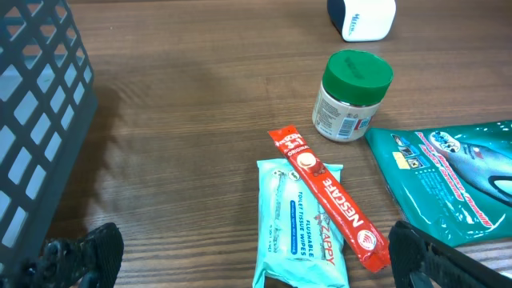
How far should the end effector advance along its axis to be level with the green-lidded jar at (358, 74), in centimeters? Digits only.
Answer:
18.7
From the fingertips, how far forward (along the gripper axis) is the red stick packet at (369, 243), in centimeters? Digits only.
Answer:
7.4
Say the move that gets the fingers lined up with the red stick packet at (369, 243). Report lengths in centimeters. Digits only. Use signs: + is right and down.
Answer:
[8.7, 8.3]
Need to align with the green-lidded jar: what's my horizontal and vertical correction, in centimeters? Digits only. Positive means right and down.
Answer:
[9.9, -2.2]
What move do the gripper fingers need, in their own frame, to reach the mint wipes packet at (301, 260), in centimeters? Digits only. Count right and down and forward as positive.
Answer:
[3.3, 8.6, 6.2]
